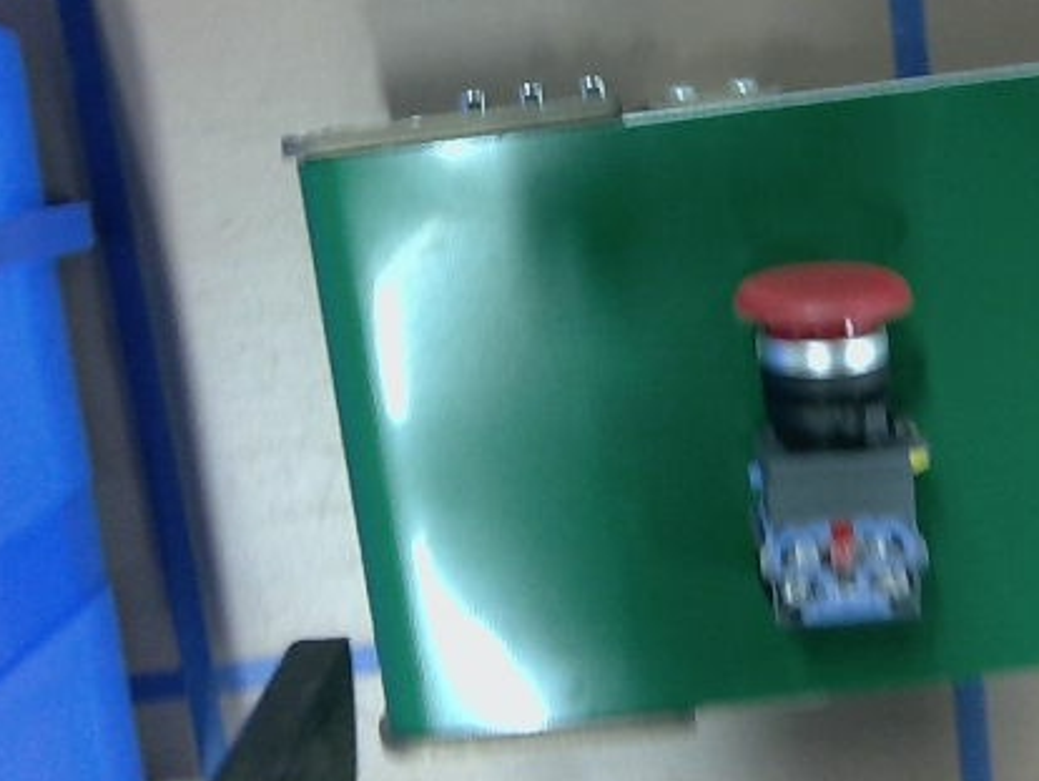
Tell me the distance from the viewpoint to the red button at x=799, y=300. ~26.8cm.
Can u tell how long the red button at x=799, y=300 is ~4.1cm.
